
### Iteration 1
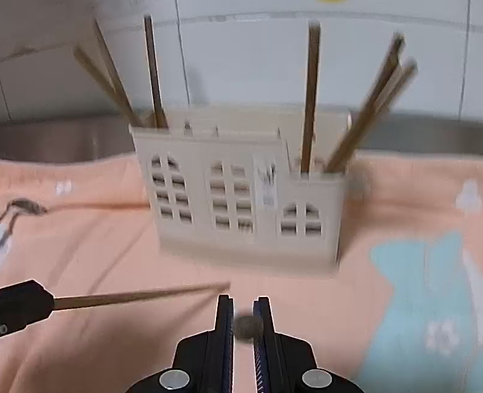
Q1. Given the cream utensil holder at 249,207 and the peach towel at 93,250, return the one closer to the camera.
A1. The cream utensil holder

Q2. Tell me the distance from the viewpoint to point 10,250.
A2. 416 millimeters


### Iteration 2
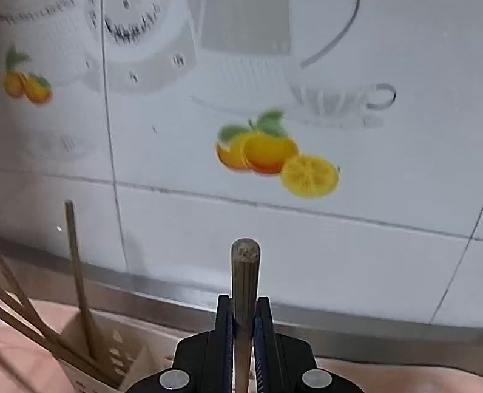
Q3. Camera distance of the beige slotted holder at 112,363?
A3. 324 millimeters

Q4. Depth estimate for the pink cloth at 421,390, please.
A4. 340 millimeters

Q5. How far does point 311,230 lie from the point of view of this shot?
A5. 317 millimeters


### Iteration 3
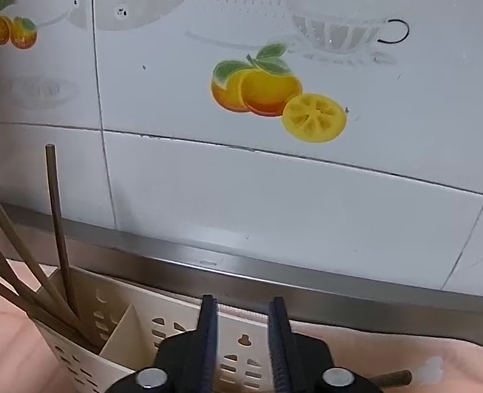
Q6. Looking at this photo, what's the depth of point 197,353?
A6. 88 millimeters

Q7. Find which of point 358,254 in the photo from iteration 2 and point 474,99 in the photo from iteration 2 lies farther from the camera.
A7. Point 358,254 in the photo from iteration 2

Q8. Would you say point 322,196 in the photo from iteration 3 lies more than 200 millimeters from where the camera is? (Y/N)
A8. Y

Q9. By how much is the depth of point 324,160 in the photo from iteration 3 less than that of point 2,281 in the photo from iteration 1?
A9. 90 millimeters

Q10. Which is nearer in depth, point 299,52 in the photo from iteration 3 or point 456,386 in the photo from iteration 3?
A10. Point 299,52 in the photo from iteration 3

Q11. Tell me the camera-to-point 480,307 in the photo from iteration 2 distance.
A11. 316 millimeters

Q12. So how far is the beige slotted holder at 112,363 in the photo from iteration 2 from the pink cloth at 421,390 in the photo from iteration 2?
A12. 333 millimeters

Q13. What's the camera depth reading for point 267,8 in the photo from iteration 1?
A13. 373 millimeters

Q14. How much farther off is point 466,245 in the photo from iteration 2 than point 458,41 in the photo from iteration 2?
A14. 73 millimeters

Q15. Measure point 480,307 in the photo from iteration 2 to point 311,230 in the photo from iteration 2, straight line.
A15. 204 millimeters

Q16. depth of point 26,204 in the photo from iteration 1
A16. 450 millimeters

